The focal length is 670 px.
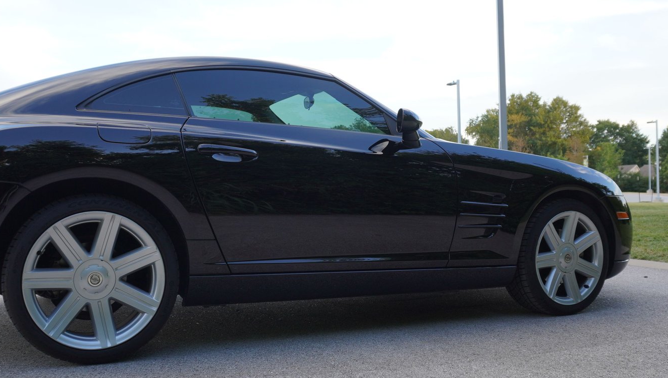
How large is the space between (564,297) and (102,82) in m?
3.03

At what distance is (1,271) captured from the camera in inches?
116

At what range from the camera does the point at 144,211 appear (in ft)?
10.1

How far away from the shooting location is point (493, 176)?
4.04 metres

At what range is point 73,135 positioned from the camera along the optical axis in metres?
2.98

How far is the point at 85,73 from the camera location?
336 cm

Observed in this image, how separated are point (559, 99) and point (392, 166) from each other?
2442 inches

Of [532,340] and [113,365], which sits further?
[532,340]

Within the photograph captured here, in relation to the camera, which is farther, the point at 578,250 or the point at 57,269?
the point at 578,250

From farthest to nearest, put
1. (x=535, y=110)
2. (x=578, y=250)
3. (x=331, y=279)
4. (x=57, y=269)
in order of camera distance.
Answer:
1. (x=535, y=110)
2. (x=578, y=250)
3. (x=331, y=279)
4. (x=57, y=269)

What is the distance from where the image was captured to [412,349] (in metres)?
3.38

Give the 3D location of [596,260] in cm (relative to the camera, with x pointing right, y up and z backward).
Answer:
(170, -46, -436)

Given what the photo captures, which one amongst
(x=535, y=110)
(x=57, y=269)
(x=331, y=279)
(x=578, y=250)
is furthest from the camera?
(x=535, y=110)

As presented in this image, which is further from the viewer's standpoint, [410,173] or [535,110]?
[535,110]

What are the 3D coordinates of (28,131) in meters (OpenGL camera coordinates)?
(-1.36, 0.26, -2.93)

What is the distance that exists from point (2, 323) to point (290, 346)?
5.85 ft

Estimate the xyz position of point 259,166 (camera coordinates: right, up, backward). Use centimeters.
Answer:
(-37, 11, -330)

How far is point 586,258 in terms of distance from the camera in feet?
14.3

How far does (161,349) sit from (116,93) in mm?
1302

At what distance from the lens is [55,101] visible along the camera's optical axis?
10.3 ft

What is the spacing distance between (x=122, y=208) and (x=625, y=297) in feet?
12.3

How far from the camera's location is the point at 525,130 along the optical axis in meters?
63.6

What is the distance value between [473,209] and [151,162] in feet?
6.17
